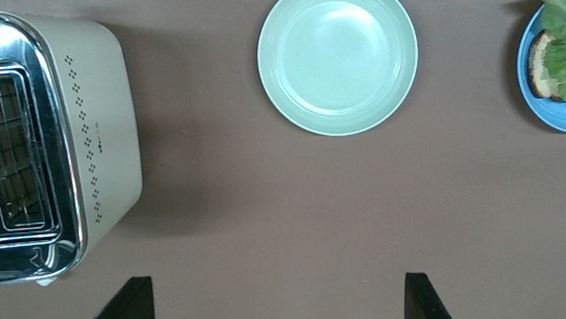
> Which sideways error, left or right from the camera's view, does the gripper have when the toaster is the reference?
right
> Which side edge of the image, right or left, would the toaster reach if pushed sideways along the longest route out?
right
